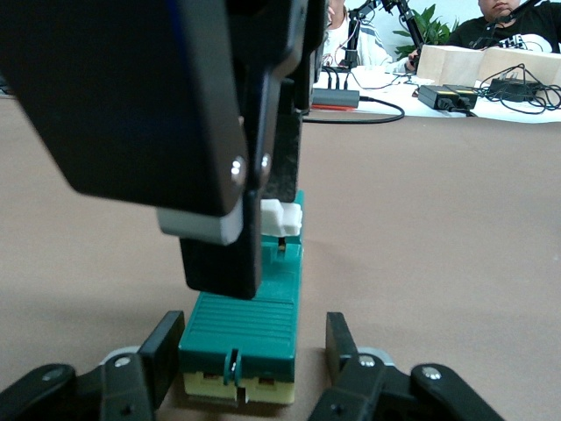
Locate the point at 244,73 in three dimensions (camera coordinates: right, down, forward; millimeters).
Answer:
(-12, -42, 100)

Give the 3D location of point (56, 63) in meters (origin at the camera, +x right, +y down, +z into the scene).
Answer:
(-0.042, -0.028, 0.062)

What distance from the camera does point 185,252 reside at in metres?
0.111

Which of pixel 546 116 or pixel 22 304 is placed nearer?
pixel 22 304

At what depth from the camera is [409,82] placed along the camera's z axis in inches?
37.13

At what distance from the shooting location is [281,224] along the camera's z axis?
0.522 ft

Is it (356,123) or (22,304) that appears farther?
(356,123)

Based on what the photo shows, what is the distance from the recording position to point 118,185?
78 mm

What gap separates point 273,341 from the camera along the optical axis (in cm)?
12.6

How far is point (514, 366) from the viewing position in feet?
0.505

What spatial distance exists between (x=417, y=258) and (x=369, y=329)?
0.076m

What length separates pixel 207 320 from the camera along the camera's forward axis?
134mm

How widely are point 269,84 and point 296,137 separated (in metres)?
0.053

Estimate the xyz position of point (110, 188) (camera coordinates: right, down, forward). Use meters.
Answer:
(-0.040, -0.006, 0.079)

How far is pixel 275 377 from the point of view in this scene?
125mm

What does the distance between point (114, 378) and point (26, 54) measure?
3.51 inches

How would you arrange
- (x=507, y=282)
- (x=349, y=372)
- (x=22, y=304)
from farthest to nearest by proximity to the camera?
1. (x=507, y=282)
2. (x=22, y=304)
3. (x=349, y=372)

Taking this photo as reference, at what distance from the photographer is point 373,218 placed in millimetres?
267

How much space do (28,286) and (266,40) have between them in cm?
18.9

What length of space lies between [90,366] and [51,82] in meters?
0.130

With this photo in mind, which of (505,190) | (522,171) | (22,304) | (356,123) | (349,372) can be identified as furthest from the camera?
(356,123)

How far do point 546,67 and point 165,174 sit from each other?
969 millimetres
